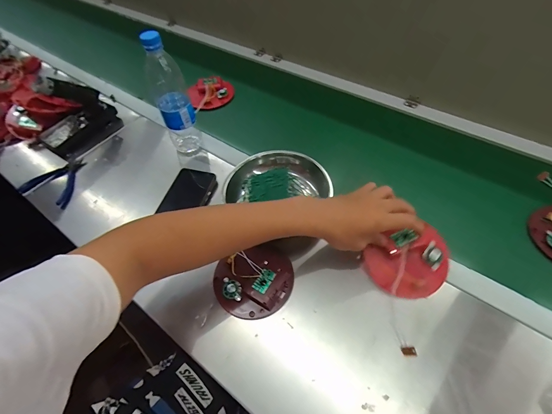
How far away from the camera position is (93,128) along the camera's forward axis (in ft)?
2.227

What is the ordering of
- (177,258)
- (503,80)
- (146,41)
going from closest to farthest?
1. (177,258)
2. (146,41)
3. (503,80)

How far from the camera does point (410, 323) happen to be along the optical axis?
40.2cm

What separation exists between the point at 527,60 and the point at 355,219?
427 mm

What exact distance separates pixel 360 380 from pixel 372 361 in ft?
0.092

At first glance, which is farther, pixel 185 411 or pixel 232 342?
pixel 185 411

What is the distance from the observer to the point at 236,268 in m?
0.449

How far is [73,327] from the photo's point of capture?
0.228 metres

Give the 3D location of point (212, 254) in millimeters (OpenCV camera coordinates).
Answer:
(-82, 62, 380)

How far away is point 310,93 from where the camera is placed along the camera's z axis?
1.156 m

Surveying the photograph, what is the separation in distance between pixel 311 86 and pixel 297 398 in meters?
1.052

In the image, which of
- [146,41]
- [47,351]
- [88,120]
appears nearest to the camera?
[47,351]

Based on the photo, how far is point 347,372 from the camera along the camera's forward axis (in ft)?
1.239

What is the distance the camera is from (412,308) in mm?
412

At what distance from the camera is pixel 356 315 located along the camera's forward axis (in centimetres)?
41.6

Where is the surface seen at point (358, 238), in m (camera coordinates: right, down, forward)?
(0.110, 0.042, 0.389)

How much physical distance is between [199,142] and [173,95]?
112 millimetres

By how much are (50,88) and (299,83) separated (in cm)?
78.8

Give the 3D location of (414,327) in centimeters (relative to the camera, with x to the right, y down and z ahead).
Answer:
(18.9, 16.5, 39.9)

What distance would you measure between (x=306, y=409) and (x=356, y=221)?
243 mm

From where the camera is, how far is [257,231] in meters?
0.380

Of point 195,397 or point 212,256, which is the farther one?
point 195,397

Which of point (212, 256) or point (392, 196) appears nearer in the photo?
point (212, 256)
